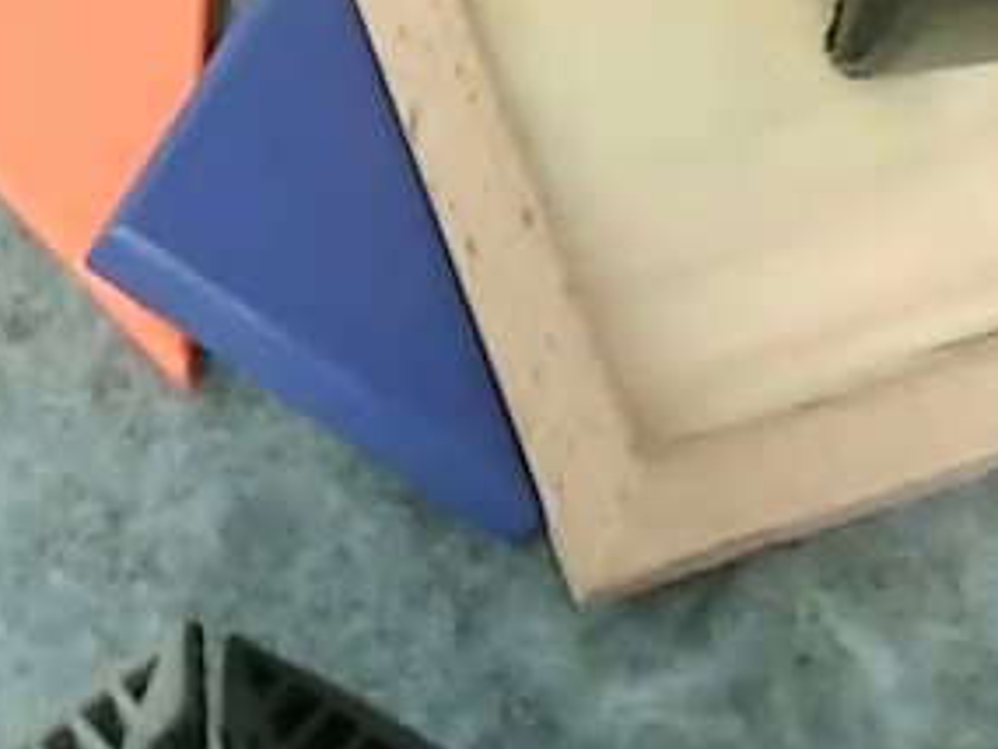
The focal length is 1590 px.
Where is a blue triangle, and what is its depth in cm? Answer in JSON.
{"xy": [302, 229], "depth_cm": 13.5}
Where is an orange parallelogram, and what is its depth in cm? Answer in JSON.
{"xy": [78, 5], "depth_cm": 14.9}
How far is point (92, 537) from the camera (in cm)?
14.0
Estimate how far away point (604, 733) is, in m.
0.14
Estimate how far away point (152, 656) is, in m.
0.12
